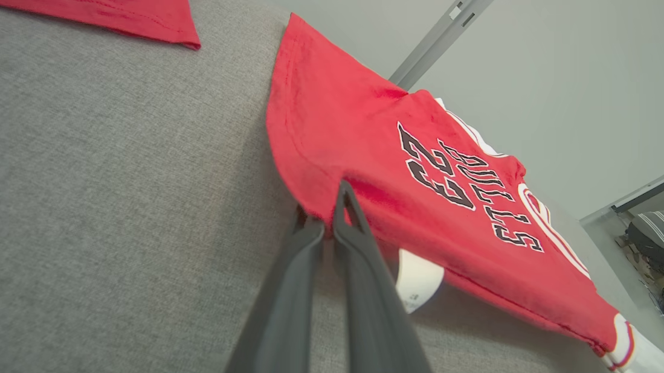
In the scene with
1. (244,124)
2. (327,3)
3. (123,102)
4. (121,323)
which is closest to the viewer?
(121,323)

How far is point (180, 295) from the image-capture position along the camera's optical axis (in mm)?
125

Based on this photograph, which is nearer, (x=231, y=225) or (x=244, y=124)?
(x=231, y=225)

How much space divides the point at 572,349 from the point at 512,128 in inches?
27.18

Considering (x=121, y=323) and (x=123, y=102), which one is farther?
(x=123, y=102)

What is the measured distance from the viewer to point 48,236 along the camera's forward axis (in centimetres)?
10.8

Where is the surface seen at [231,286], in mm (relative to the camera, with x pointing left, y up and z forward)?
(47, -47, 139)

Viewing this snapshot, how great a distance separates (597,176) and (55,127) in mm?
1263

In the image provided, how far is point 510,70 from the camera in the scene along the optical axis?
70.9 cm

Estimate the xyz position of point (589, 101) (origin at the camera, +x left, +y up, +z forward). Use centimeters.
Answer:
(-64.9, 21.5, 74.7)

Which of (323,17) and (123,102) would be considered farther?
(323,17)

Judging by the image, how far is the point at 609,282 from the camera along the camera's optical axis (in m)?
0.51

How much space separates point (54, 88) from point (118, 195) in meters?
0.07

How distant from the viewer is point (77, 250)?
0.11 m

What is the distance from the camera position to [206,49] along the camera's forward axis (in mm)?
214

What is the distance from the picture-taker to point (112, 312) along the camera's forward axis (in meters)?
0.11

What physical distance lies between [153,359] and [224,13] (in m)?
0.28

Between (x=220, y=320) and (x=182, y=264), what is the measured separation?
30 millimetres

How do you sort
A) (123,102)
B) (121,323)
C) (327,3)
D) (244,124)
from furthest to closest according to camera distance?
1. (327,3)
2. (244,124)
3. (123,102)
4. (121,323)

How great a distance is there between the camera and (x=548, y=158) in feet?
2.93

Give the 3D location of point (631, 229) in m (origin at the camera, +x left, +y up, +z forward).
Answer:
(-2.361, -0.337, 2.358)

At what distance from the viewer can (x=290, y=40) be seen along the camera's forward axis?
279mm
